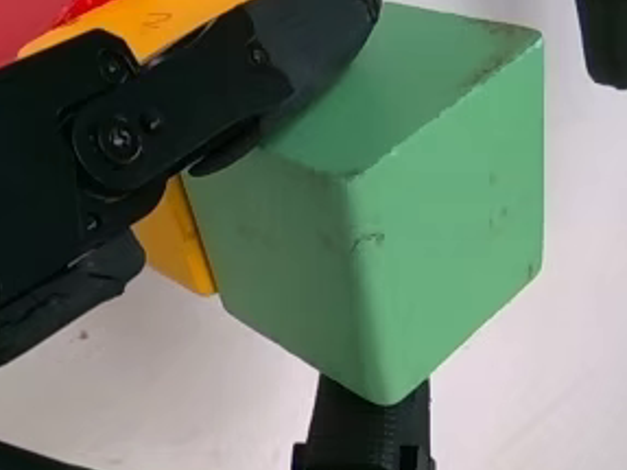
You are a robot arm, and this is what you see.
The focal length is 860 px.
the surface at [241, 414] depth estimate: 326 millimetres
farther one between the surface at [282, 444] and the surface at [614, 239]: the surface at [614, 239]
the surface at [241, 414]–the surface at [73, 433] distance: 73 millimetres
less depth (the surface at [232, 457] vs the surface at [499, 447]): the surface at [232, 457]
